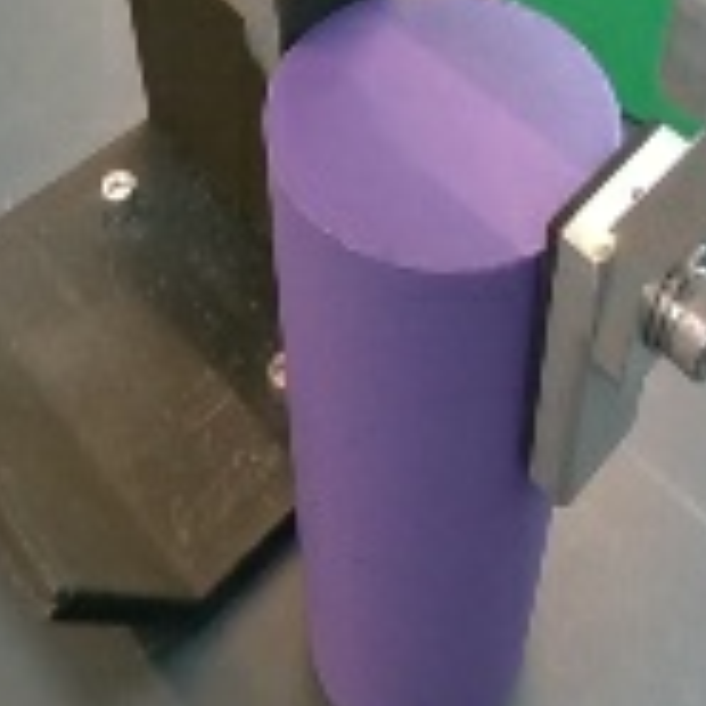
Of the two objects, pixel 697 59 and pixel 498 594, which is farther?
pixel 498 594

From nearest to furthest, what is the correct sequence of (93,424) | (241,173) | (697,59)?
(697,59), (93,424), (241,173)

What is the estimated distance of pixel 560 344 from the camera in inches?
4.69

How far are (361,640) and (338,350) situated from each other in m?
0.057

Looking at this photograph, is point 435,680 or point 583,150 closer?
point 583,150

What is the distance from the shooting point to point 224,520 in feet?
0.672

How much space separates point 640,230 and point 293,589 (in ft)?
0.389

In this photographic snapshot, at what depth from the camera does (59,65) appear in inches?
12.46

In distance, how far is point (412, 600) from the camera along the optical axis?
15.2 centimetres

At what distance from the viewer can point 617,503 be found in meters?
0.212

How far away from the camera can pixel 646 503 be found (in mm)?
212

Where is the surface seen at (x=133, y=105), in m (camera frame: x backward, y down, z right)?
(-0.304, -0.060, -0.071)

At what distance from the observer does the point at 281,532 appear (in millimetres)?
209

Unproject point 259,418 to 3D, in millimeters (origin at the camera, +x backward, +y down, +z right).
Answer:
(-221, 12, -23)

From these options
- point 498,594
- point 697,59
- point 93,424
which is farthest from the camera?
point 93,424

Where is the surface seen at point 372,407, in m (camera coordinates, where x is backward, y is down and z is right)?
(-0.128, 0.006, 0.003)

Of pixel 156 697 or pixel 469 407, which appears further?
pixel 156 697

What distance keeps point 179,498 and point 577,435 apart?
0.111 meters

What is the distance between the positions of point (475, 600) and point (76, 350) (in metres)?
0.127

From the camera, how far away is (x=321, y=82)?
13.3 centimetres

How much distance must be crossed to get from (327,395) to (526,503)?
1.50 inches

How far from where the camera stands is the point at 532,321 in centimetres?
12.1

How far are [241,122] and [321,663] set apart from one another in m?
0.113
